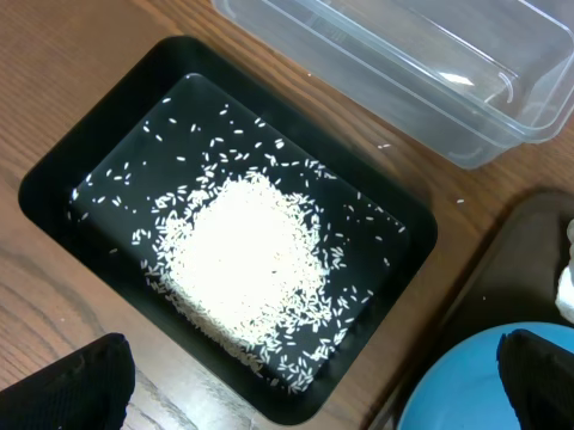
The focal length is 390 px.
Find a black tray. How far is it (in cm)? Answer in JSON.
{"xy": [182, 73], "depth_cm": 34.2}
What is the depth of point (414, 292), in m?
0.318
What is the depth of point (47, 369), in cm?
7.4
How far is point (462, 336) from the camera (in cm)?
30.9
